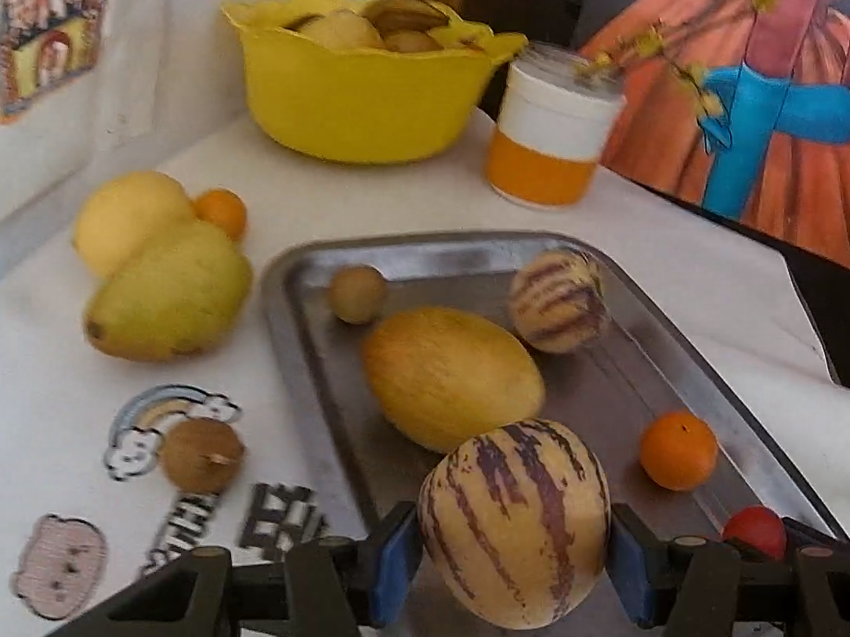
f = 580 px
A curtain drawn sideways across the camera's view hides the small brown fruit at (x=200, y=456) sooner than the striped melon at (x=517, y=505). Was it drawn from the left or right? left
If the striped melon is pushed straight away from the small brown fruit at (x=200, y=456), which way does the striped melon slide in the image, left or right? right
